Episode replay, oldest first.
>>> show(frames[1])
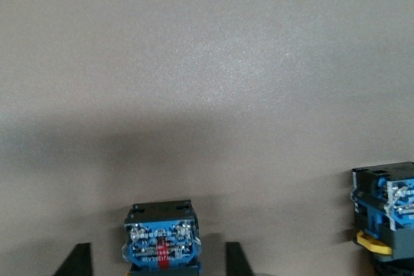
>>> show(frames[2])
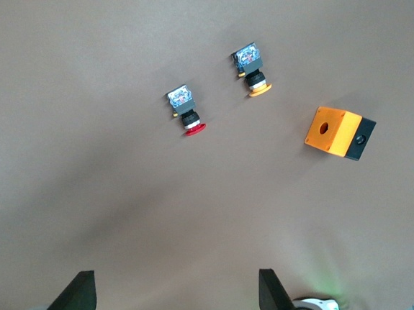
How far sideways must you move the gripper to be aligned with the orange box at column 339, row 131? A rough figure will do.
right 0.25 metres
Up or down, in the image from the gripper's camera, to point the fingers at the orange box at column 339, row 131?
up
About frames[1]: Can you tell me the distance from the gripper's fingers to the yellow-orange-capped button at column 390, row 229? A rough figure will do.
0.12 metres
